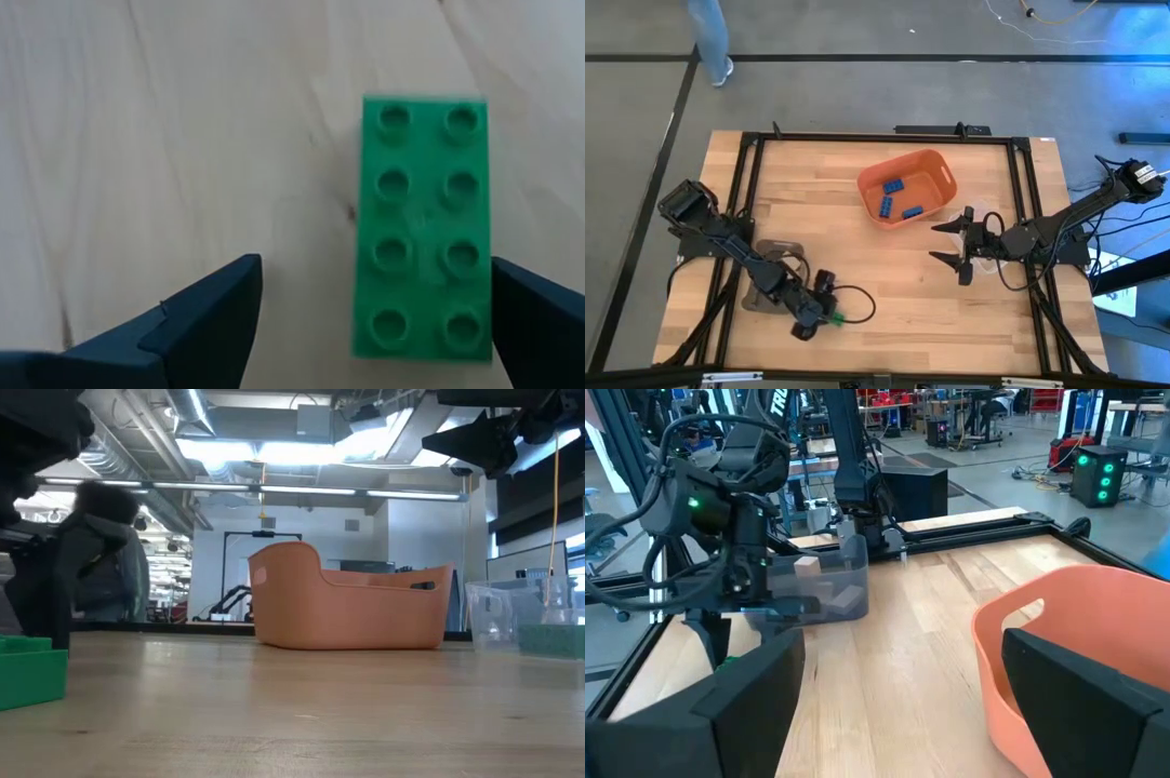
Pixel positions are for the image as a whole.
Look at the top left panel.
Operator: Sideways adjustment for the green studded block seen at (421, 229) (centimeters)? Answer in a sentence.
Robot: The lateral offset of the green studded block seen at (421, 229) from the gripper fingertips is 1.2cm to the right.
